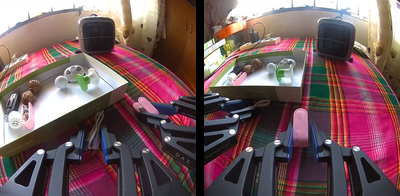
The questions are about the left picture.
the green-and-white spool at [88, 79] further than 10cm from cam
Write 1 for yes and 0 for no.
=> 1
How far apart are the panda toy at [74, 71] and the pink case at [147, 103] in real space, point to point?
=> It comes to 15cm.
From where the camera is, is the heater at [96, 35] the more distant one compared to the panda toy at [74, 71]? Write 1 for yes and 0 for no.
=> 1
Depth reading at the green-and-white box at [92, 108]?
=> Close to 12cm.
